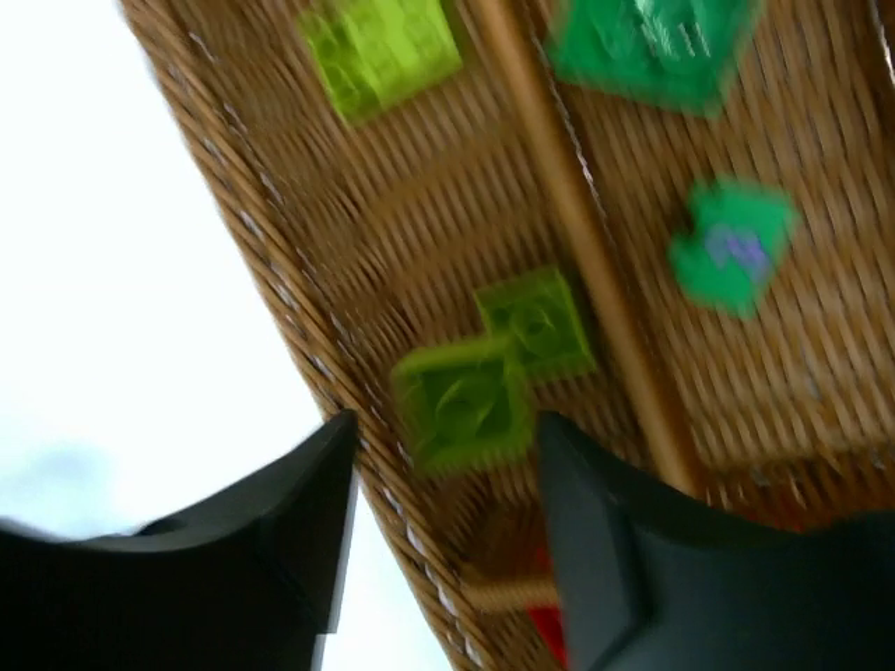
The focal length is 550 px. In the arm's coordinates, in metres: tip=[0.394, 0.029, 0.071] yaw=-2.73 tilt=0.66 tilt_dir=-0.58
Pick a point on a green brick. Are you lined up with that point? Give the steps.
Green brick: pixel (660, 52)
Where the gripper would land if lowered straight down: (494, 374)
Offset right in the picture ≈ 0.042 m
Offset up in the picture ≈ 0.096 m
Picture right, in the arm's axes = (cos(yaw), sin(yaw)) = (cos(-2.73), sin(-2.73)) = (-0.916, -0.400)
Picture up, in the arm's axes = (-sin(yaw), cos(yaw)) = (0.400, -0.916)
Move = offset right · picture right + offset up · picture up = 0.042 · (-0.916, -0.400) + 0.096 · (0.400, -0.916) = (0.000, -0.105) m
Target = tip + move = (0.394, 0.029) + (0.000, -0.105) = (0.394, -0.076) m
Distance to move = √(0.000² + (-0.105)²) = 0.105 m
Lined up (within 0.02 m)? 0.105 ≥ 0.02, so no
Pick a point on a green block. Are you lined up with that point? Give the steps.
Green block: pixel (462, 392)
Where the gripper would land if lowered straight down: (494, 374)
Offset right in the picture ≈ -0.011 m
Offset up in the picture ≈ -0.008 m
Picture right, in the arm's axes = (cos(yaw), sin(yaw)) = (cos(-2.73), sin(-2.73)) = (-0.916, -0.400)
Picture up, in the arm's axes = (-sin(yaw), cos(yaw)) = (0.400, -0.916)
Move = offset right · picture right + offset up · picture up = -0.011 · (-0.916, -0.400) + (-0.008) · (0.400, -0.916) = (0.007, 0.012) m
Target = tip + move = (0.394, 0.029) + (0.007, 0.012) = (0.401, 0.041) m
Distance to move = √(0.007² + 0.012²) = 0.014 m
Lined up (within 0.02 m)? 0.014 < 0.02, so yes
